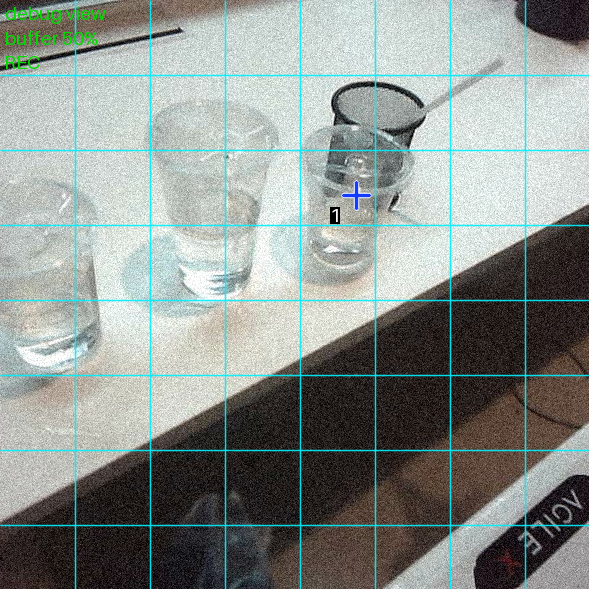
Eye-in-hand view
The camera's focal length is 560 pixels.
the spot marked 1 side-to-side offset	right: 6.9 cm
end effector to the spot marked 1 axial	35.6 cm
